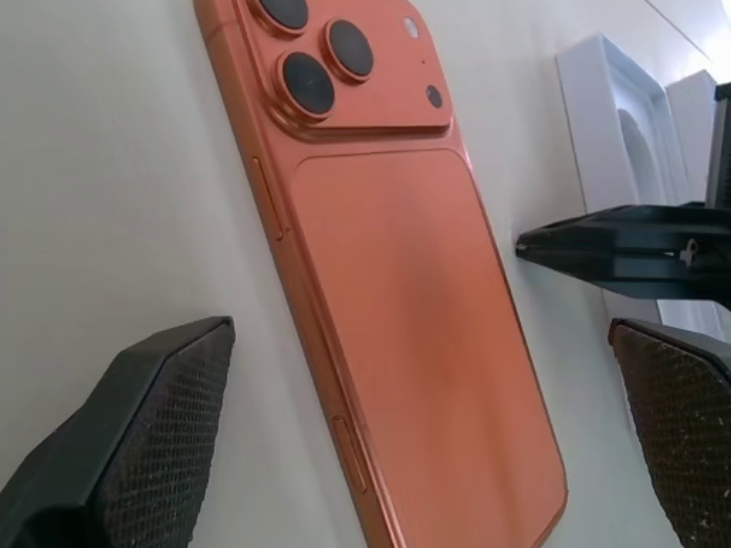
The z-distance from the camera to point (399, 459) is 4.5 inches.
As for point (400, 56) and point (294, 37), the farther away is point (400, 56).
The camera's distance to point (375, 112) is greater than its distance to point (159, 398) by 2.6 inches.
Point (471, 230) has a depth from the camera of 6.4 inches.
